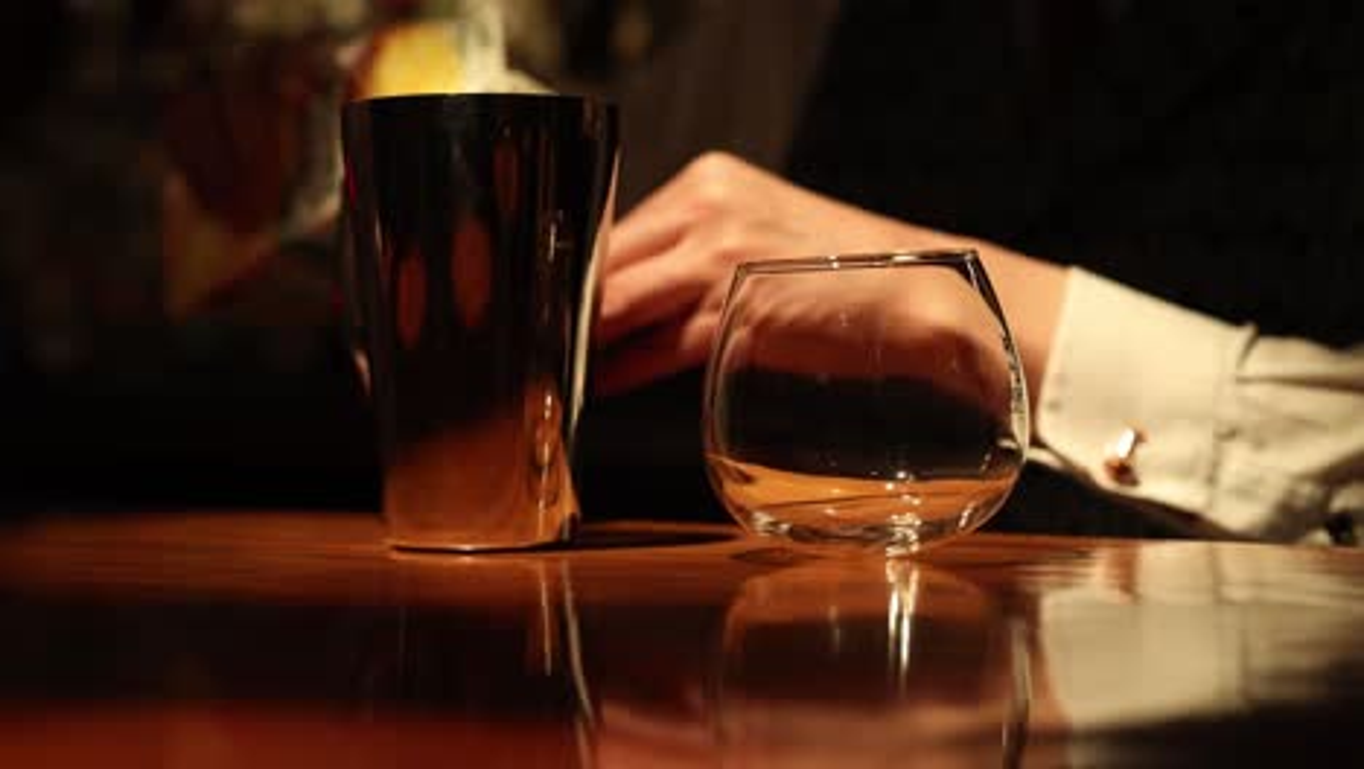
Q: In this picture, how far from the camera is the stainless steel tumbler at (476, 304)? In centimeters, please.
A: Around 83.7 cm.
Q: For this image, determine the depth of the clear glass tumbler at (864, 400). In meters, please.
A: Around 0.800 m.
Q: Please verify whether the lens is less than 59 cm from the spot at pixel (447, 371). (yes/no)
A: No.
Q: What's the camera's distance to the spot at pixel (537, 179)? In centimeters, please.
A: Around 83.9 cm.
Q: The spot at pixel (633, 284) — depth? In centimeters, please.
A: Around 98.9 cm.
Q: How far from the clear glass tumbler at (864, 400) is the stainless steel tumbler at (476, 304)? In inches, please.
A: Around 5.0 in.
